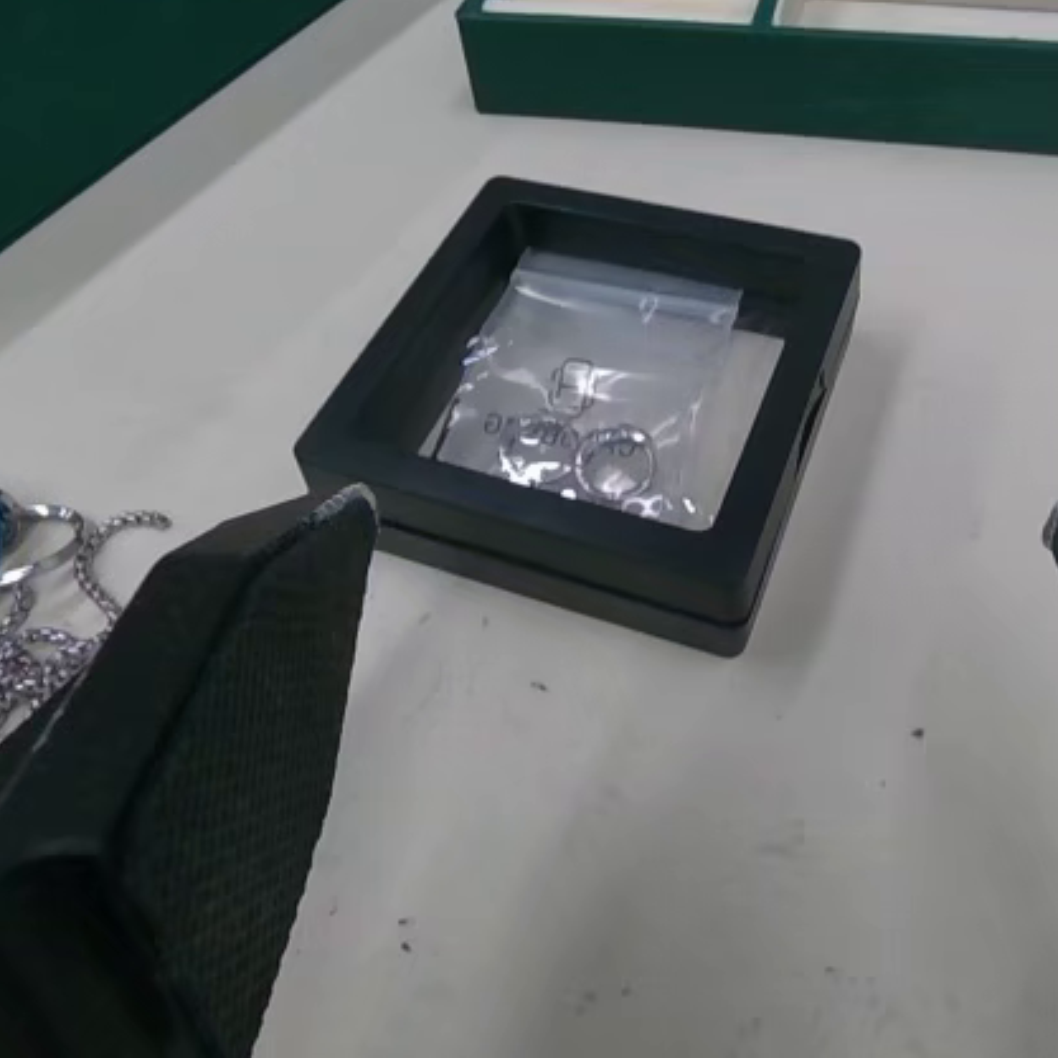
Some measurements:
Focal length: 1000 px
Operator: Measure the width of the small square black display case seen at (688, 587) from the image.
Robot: 6.9 centimeters
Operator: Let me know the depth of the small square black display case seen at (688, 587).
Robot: 12.8 centimeters
